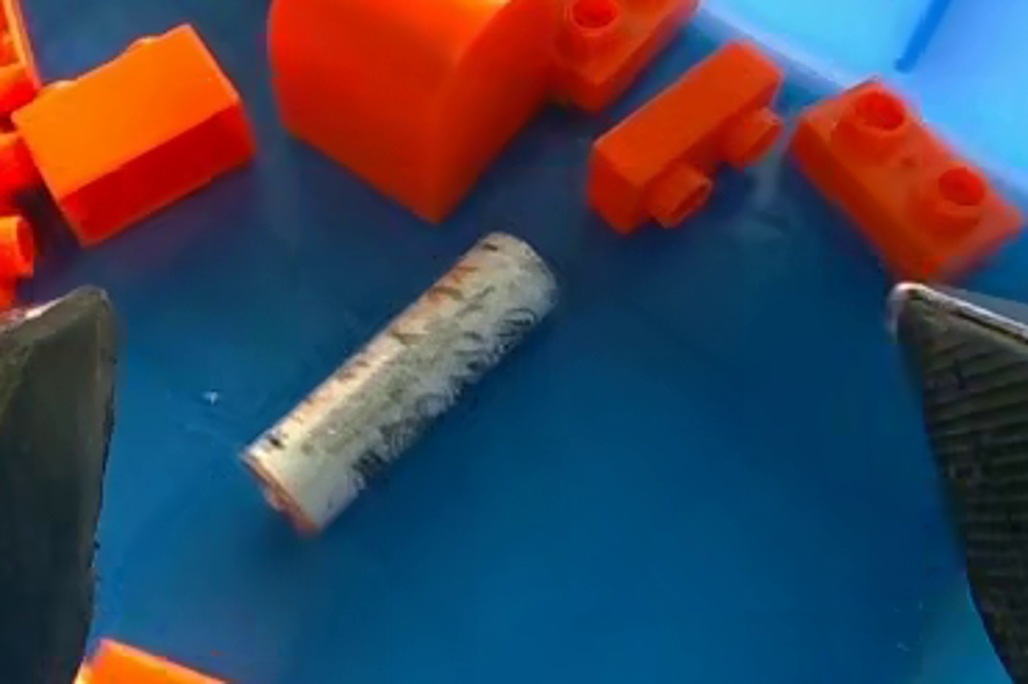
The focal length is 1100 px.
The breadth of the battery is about 1.3 cm.
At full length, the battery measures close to 4.9 cm.
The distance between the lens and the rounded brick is 14.8 cm.
